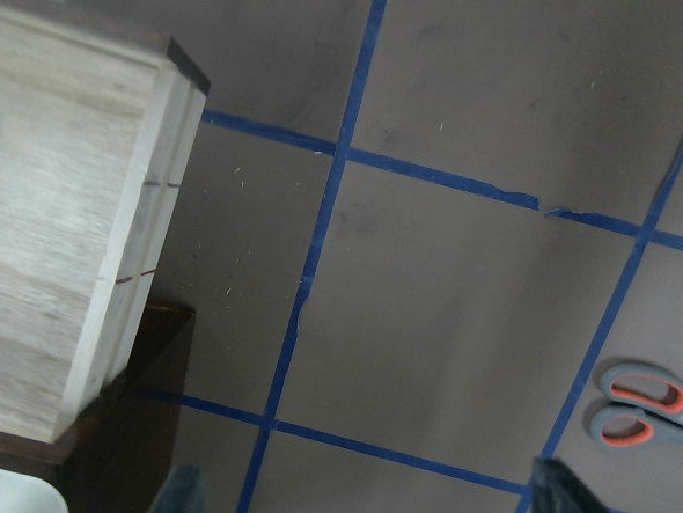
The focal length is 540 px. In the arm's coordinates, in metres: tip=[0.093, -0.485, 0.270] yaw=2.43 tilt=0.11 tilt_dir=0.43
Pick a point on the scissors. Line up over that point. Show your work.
Scissors: pixel (660, 417)
Where the gripper would land: (358, 281)
Offset right in the image ≈ 0.249 m
Offset up in the image ≈ -0.118 m
Image right, in the arm's axes = (cos(yaw), sin(yaw)) = (cos(2.43), sin(2.43)) = (-0.757, 0.653)
Image up, in the arm's axes = (-sin(yaw), cos(yaw)) = (-0.653, -0.757)
Move = offset right × image right + offset up × image up = 0.249 × (-0.757, 0.653) + (-0.118) × (-0.653, -0.757) = (-0.111, 0.252) m
Goal = tip + move = (0.093, -0.485) + (-0.111, 0.252) = (-0.018, -0.233) m
Distance to move = √((-0.111)² + 0.252²) = 0.275 m
Lined up before moving (within 0.02 m)? 0.275 ≥ 0.02, so no
